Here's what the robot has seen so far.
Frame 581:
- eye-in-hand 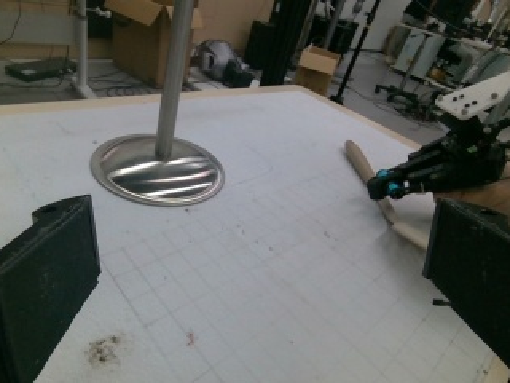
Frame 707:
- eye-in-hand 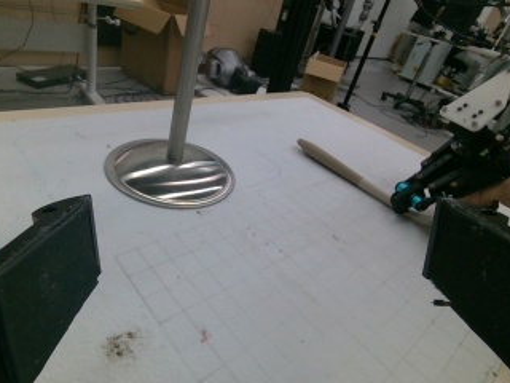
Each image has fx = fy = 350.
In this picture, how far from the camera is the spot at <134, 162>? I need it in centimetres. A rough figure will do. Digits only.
38
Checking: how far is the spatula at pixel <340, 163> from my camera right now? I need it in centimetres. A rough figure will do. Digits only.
50
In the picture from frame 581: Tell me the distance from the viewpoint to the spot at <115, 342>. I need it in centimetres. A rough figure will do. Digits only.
21
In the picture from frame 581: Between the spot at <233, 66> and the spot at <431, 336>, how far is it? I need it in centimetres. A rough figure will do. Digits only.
241
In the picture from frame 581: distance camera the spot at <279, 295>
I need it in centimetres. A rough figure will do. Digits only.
28
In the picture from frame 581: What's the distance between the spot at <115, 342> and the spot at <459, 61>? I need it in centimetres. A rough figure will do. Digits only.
433
